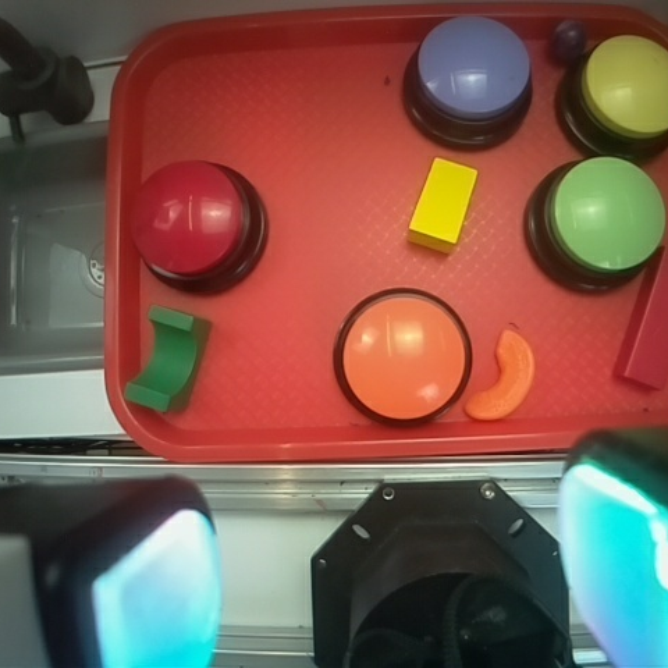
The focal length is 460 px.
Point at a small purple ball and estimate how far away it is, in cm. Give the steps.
Location: (571, 41)
Edges: (551, 42), (586, 42)
Apparent span = 586 - 551 = 35 px
Actual span ≈ 2.3 cm
Depth = focal length × actual span / apparent span = 460 × 2.3 / 35 = 30.2 cm
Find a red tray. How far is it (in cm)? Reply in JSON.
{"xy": [249, 124], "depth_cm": 31.0}
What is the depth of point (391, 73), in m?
0.315
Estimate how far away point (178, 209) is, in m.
0.271
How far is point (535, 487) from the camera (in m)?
0.289
